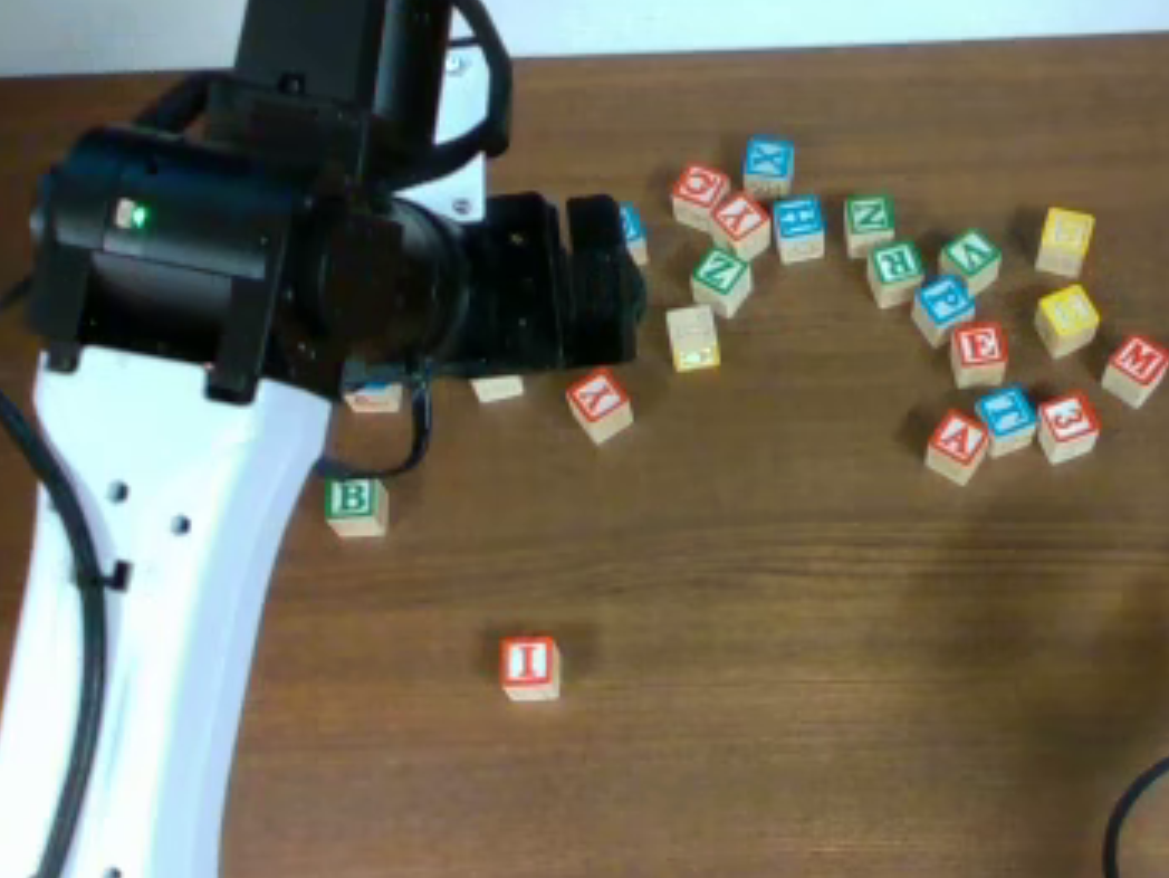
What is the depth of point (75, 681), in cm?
40.0
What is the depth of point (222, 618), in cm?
42.1
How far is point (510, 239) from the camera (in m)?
0.58
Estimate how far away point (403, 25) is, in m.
0.48
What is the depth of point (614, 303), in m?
0.59
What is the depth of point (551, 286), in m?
0.58
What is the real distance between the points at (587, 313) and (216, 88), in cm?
17.1
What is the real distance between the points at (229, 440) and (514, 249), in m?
0.20
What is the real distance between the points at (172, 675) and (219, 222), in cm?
12.0
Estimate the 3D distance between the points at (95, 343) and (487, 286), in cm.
18.3
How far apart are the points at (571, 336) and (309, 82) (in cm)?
15.5
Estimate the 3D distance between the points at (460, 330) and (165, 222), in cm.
16.0
